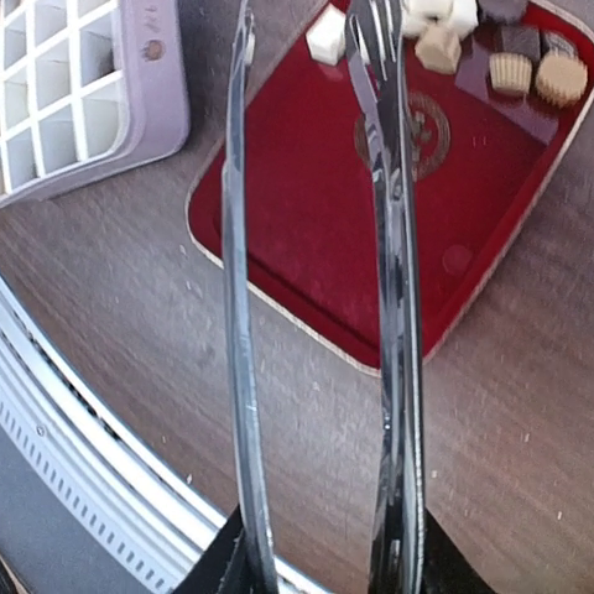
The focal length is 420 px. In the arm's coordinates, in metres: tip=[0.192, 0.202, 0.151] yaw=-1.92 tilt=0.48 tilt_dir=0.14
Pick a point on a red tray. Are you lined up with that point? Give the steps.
Red tray: pixel (311, 229)
Going straight down, the gripper lands at: (390, 390)
Error right in the picture ≈ -0.043 m
Error up in the picture ≈ 0.092 m
Picture right, in the arm's axes = (cos(yaw), sin(yaw)) = (cos(-1.92), sin(-1.92)) = (-0.342, -0.940)
Picture up, in the arm's axes = (-sin(yaw), cos(yaw)) = (0.940, -0.342)
Move = error right · picture right + error up · picture up = -0.043 · (-0.342, -0.940) + 0.092 · (0.940, -0.342) = (0.101, 0.009) m
New position = tip + move = (0.192, 0.202) + (0.101, 0.009) = (0.293, 0.211) m
Distance to move = √(0.101² + 0.009²) = 0.101 m
Lined up (within 0.02 m)? 0.101 ≥ 0.02, so no
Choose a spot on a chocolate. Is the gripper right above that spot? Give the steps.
Chocolate: pixel (520, 40)
Going straight down, the gripper lands at: (390, 390)
Error right in the picture ≈ 0.086 m
Error up in the picture ≈ 0.196 m
Picture right, in the arm's axes = (cos(yaw), sin(yaw)) = (cos(-1.92), sin(-1.92)) = (-0.342, -0.940)
Picture up, in the arm's axes = (-sin(yaw), cos(yaw)) = (0.940, -0.342)
Move = error right · picture right + error up · picture up = 0.086 · (-0.342, -0.940) + 0.196 · (0.940, -0.342) = (0.155, -0.148) m
New position = tip + move = (0.192, 0.202) + (0.155, -0.148) = (0.347, 0.054) m
Distance to move = √(0.155² + (-0.148)²) = 0.214 m
Lined up (within 0.02 m)? 0.214 ≥ 0.02, so no
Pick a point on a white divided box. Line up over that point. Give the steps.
White divided box: pixel (77, 99)
Going straight down, the gripper lands at: (390, 390)
Error right in the picture ≈ -0.164 m
Error up in the picture ≈ 0.172 m
Picture right, in the arm's axes = (cos(yaw), sin(yaw)) = (cos(-1.92), sin(-1.92)) = (-0.342, -0.940)
Picture up, in the arm's axes = (-sin(yaw), cos(yaw)) = (0.940, -0.342)
Move = error right · picture right + error up · picture up = -0.164 · (-0.342, -0.940) + 0.172 · (0.940, -0.342) = (0.218, 0.095) m
New position = tip + move = (0.192, 0.202) + (0.218, 0.095) = (0.410, 0.297) m
Distance to move = √(0.218² + 0.095²) = 0.238 m
Already lined up (within 0.02 m)? 0.238 ≥ 0.02, so no
